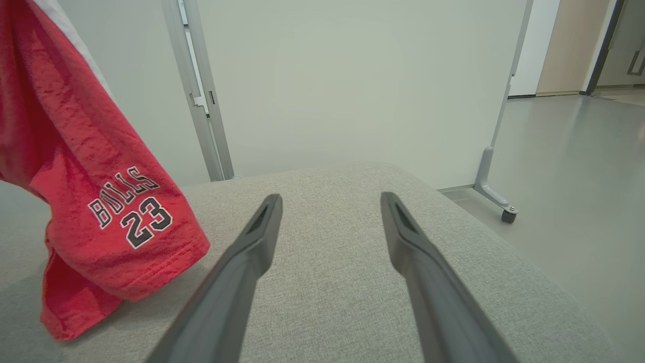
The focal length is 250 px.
Give me the depth of the grey post at 199,96. A rough figure will do. Not visible? Then just say "missing". -> 68 cm.
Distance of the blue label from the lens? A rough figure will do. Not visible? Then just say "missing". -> missing
Report the depth value at point 287,173. A rough figure will do. -> 51 cm.
shorts visible? -> Yes.
